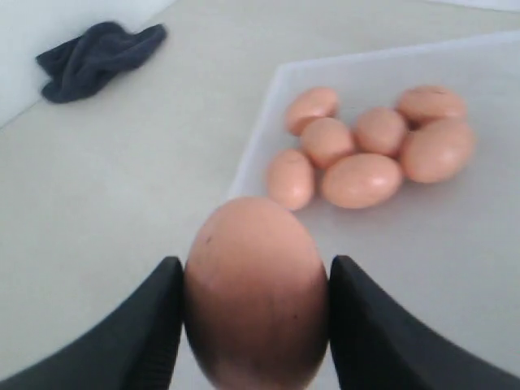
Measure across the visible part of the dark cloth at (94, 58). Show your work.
Real span ≈ 20.0 cm
Edge pixels: (45, 86), (159, 24)
Span in the image = √((159 − 45)² + (86 − 24)²) = 130 px
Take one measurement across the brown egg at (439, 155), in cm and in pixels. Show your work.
Real span ≈ 4.3 cm
Edge pixels: (429, 124), (447, 178)
Span in the image = √((447 − 429)² + (178 − 124)²) = 57 px
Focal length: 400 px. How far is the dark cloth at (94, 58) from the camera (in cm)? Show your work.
Distance = focal length × real span / span in the image = 400 × 20.0 / 130 = 61.5 cm
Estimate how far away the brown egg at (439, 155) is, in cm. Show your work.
Distance = focal length × real span / span in the image = 400 × 4.3 / 57 = 30.2 cm
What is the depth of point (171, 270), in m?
0.107
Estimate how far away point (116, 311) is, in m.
0.088
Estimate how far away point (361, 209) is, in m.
0.331
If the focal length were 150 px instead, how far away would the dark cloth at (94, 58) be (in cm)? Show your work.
Distance = focal length × real span / span in the image = 150 × 20.0 / 130 = 23.1 cm
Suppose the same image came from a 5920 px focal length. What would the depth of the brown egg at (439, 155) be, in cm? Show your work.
Distance = focal length × real span / span in the image = 5920 × 4.3 / 57 = 446.6 cm
